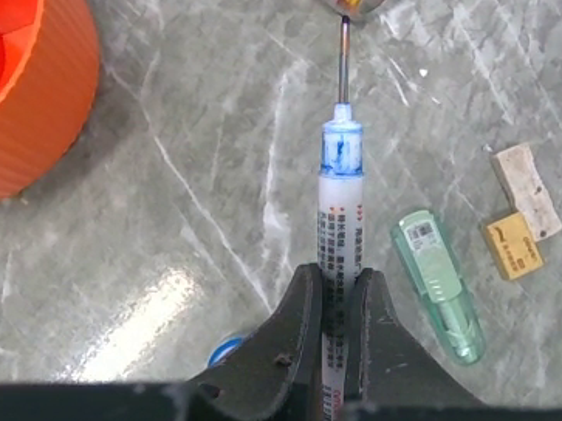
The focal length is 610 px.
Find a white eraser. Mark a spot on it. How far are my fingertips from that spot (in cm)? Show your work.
Where the fingertips would meet: pixel (348, 283), depth ~ 14.9 cm
White eraser: pixel (514, 164), depth ~ 34.0 cm
Forward = object depth - fingertip depth = 34.0 - 14.9 = 19.1 cm
Right of the fingertips ~ 8.6 cm
Down from the fingertips ~ -4.4 cm
Distance = sqrt(forward**2 + right**2 + down**2) = sqrt(19.1**2 + 8.6**2 + (-4.4)**2) = 21.4 cm
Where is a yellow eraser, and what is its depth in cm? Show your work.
Position in the image: (510, 237)
Edges: (502, 220), (525, 274)
Apparent size = sqrt((525 - 502)**2 + (274 - 220)**2) = 59 px
True size ~ 3.2 cm
Distance = focal length * true size / apparent size = 610 * 3.2 / 59 = 33.1 cm
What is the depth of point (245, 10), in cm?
33.7
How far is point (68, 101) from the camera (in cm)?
25.8
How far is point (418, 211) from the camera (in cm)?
33.8
